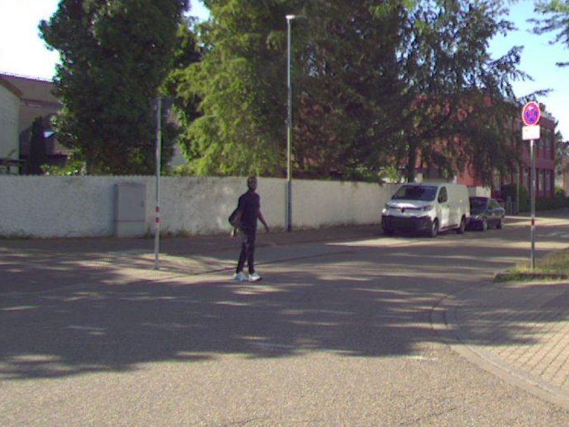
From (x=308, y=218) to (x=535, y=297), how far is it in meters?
17.8

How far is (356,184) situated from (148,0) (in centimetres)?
1282

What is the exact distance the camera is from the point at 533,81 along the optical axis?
3753 centimetres

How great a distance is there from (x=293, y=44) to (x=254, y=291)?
16.8 meters

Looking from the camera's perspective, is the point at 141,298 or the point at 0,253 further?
the point at 0,253

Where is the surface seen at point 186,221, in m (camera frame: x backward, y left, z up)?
(-24.23, 2.67, -0.19)

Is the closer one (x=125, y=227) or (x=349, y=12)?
(x=125, y=227)

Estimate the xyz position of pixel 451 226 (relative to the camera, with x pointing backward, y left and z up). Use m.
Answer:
(-29.51, -6.13, -0.49)

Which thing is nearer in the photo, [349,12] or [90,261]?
[90,261]

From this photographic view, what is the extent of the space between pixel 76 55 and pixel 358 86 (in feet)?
51.6

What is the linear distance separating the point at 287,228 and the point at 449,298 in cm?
1600

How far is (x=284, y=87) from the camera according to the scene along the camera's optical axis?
2999 centimetres

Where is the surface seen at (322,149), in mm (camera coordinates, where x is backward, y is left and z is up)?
(-34323, -1657, 2609)

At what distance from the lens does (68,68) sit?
986 inches

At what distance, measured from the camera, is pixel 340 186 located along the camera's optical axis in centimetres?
3126

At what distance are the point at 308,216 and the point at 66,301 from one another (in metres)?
17.3

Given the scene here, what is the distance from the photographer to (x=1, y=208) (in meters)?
22.1

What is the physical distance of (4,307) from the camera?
477 inches

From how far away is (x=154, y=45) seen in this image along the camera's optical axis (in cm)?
2400

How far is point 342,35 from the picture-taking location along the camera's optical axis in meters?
33.7

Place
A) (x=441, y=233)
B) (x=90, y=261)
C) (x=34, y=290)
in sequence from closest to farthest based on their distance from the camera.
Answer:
(x=34, y=290) → (x=90, y=261) → (x=441, y=233)

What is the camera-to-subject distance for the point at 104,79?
23.0 meters

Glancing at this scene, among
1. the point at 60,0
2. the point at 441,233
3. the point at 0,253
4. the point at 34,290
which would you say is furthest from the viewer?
the point at 441,233
